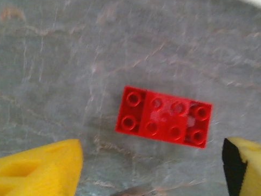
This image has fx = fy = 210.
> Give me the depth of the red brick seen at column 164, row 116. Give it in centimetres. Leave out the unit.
14.5
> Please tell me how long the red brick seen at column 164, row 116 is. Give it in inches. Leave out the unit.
2.4
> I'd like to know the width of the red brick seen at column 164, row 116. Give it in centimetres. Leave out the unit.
3.1
